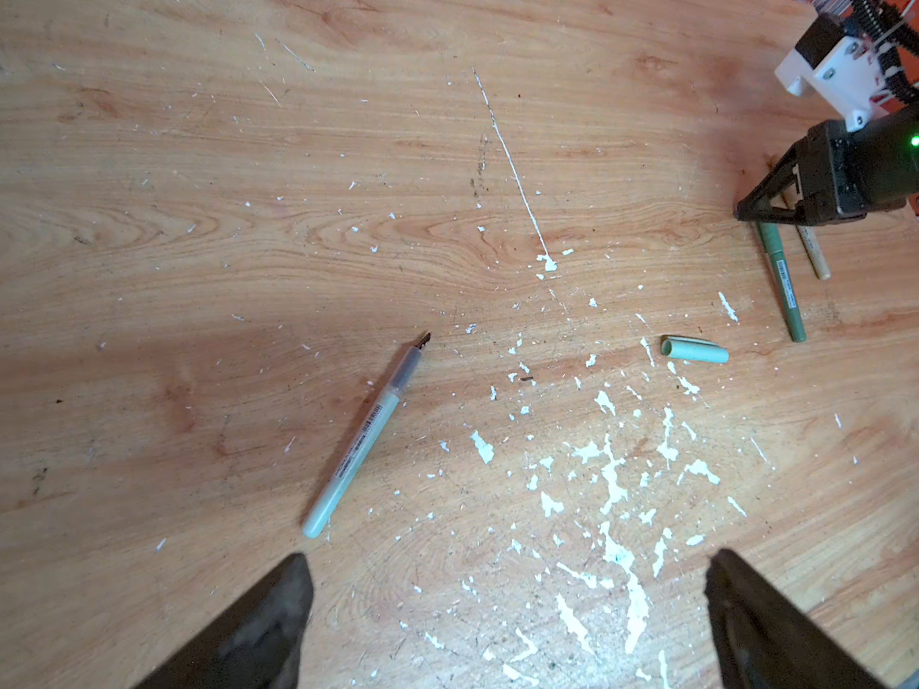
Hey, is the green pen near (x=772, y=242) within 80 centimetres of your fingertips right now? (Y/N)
Y
